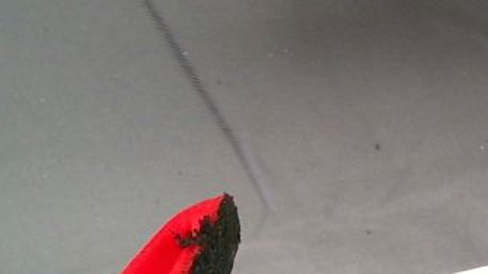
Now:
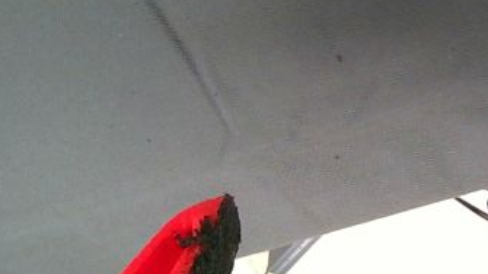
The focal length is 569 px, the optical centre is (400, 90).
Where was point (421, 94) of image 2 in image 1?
[452, 178]
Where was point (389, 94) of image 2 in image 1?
[422, 178]
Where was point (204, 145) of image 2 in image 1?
[244, 220]
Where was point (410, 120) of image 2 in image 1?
[440, 201]
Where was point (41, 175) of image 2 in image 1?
[87, 244]
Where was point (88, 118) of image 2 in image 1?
[136, 195]
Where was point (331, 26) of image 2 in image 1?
[372, 120]
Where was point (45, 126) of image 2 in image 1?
[96, 201]
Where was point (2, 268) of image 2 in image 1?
out of view
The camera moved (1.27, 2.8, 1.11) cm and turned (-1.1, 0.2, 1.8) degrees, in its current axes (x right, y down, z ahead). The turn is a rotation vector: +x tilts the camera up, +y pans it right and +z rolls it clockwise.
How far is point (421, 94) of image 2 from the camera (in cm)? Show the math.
Match in image 1: (452, 178)
Lens distortion: small
Corrected for the turn = (452, 178) rotated by (1.1, -0.2, -1.8) degrees = (452, 165)
Parallax in y = 165 - 94 = 71 px
Pixels from centre = 165 - 90 = 75 px
Depth = (focal length * move down - pixels from centre * move ahead) / parallax = (569 * 2.8 - 75 * 1.11) / 71 = (1593.2 - 83.25) / 71 = 1509.95 / 71 = 21.3 cm
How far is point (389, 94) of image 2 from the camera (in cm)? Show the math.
Match in image 1: (422, 178)
Lens distortion: small
Corrected for the turn = (422, 178) rotated by (1.1, -0.2, -1.8) degrees = (423, 166)
Parallax in y = 166 - 94 = 72 px
Pixels from centre = 166 - 90 = 76 px
Depth = (focal length * move down - pixels from centre * move ahead) / parallax = (569 * 2.8 - 76 * 1.11) / 72 = (1593.2 - 84.36) / 72 = 1508.84 / 72 = 21.0 cm
